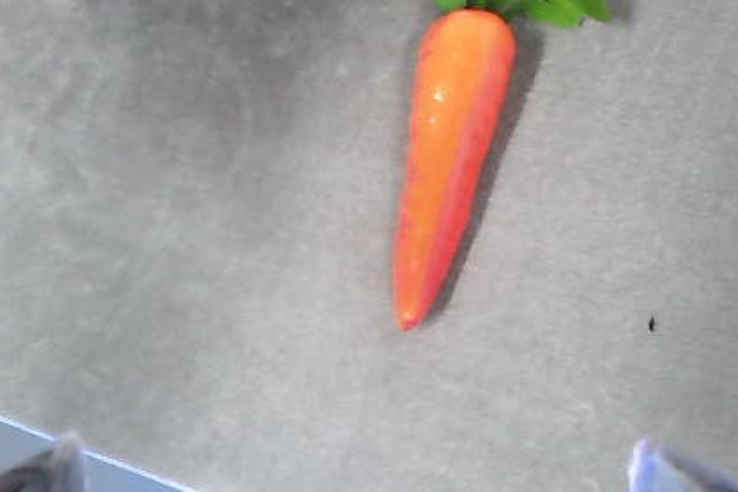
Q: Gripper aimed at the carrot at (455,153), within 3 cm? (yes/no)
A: No
